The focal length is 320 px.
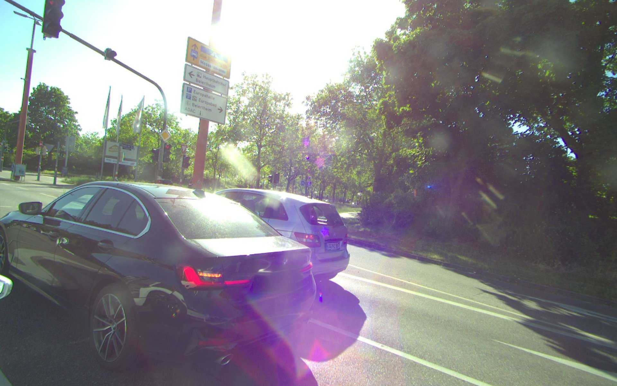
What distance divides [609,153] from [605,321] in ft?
17.7

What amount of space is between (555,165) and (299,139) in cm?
2566

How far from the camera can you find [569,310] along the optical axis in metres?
6.71

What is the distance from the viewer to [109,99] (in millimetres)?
33165

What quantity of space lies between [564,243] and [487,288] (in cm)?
515

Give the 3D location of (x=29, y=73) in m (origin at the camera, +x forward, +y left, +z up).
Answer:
(25.30, 22.39, 9.79)

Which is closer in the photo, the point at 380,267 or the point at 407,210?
the point at 380,267

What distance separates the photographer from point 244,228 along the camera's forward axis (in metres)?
3.17

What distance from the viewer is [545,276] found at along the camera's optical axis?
31.1 feet

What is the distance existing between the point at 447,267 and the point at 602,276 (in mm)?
4563

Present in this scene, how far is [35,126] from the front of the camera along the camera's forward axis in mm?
53424

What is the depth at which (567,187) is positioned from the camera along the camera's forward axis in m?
13.4

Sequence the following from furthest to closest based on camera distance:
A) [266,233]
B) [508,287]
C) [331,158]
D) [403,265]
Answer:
1. [331,158]
2. [403,265]
3. [508,287]
4. [266,233]

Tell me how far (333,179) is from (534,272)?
67.5 feet

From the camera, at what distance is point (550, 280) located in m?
9.11

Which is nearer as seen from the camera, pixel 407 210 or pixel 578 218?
pixel 578 218

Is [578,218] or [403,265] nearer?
[403,265]

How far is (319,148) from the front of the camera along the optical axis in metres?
29.8

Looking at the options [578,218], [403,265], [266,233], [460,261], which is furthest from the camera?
[578,218]

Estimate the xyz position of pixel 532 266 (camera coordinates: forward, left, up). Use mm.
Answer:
(10899, -7648, -2127)

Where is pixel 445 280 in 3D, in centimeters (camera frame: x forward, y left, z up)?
(814, -348, -195)

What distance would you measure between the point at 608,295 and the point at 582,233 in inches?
142

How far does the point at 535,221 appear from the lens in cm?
1217
